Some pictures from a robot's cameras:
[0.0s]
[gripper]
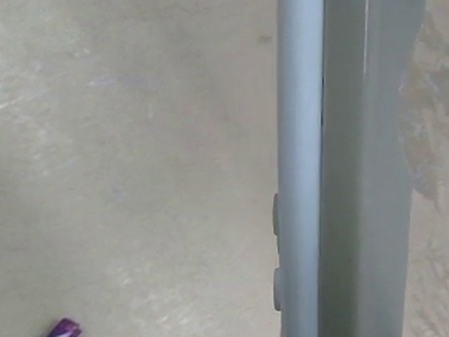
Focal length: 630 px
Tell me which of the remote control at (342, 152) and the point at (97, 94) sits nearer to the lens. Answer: The remote control at (342, 152)
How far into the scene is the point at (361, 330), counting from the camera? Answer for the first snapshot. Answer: 0.09 meters
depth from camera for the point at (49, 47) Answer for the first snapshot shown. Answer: 0.33 meters
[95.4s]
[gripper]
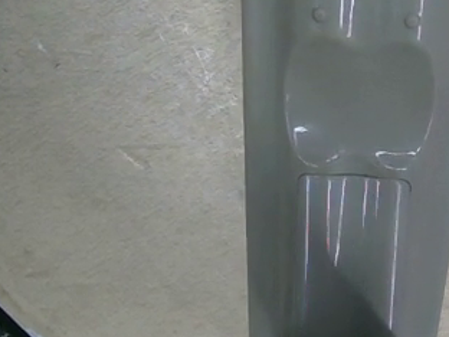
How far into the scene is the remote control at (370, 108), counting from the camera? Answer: 0.13 meters
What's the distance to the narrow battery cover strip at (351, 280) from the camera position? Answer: 0.13 meters
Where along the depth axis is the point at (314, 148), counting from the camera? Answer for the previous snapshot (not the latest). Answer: 0.09 meters
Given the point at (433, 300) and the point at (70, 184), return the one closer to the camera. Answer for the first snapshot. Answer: The point at (70, 184)
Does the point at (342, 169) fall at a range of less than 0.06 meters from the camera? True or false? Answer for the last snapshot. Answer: False
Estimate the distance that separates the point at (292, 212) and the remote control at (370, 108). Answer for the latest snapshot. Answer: 0.03 meters
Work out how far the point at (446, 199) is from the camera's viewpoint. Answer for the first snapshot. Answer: 0.43 meters
